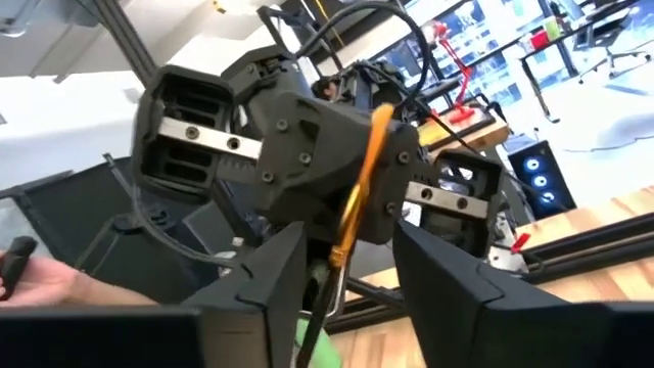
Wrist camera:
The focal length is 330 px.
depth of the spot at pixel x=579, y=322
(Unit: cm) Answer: About 3.9 cm.
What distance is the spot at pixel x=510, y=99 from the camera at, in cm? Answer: About 389.4 cm.
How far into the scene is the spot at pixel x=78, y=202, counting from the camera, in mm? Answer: About 2389 mm.
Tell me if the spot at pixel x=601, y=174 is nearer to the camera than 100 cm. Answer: Nope.
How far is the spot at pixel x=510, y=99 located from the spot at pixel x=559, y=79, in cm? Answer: About 58.6 cm.
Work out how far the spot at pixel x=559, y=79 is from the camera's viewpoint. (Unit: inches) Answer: About 150.3 in.
